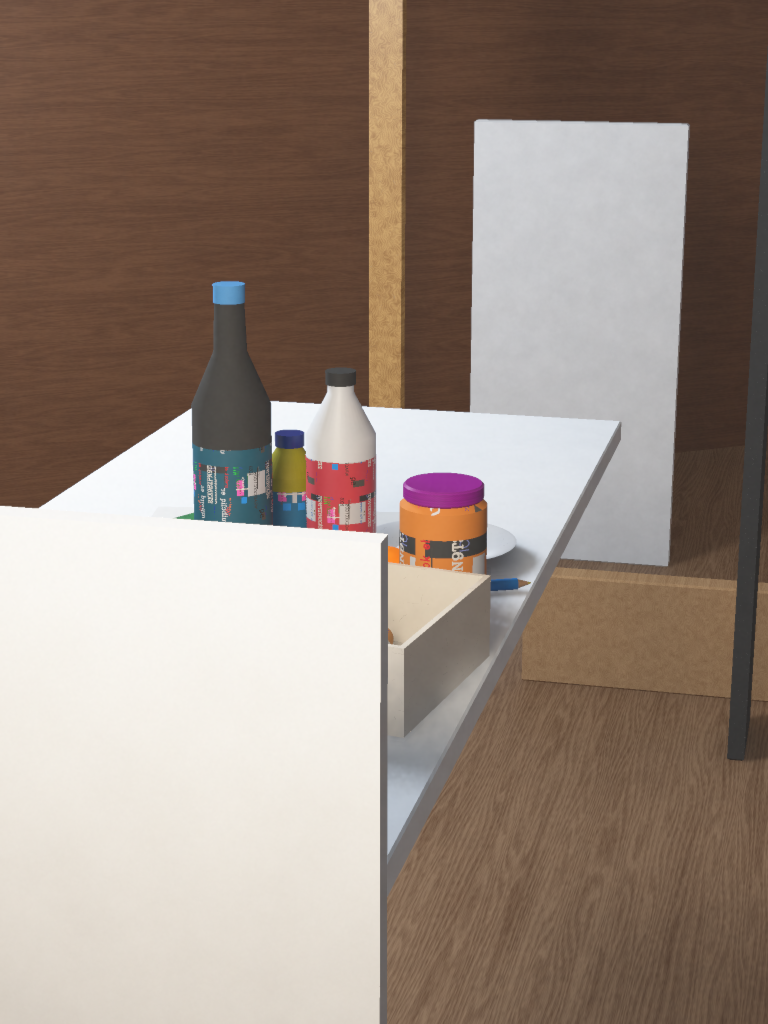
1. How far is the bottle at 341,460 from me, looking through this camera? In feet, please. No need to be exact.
6
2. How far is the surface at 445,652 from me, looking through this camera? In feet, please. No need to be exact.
5
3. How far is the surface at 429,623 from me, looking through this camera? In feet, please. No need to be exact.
5
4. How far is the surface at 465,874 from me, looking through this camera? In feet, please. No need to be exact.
10
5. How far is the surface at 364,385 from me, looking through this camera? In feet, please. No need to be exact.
17
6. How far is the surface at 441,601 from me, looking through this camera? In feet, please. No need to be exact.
5
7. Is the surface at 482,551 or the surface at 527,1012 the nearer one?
surface at 482,551
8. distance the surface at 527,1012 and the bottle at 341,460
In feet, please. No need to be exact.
4
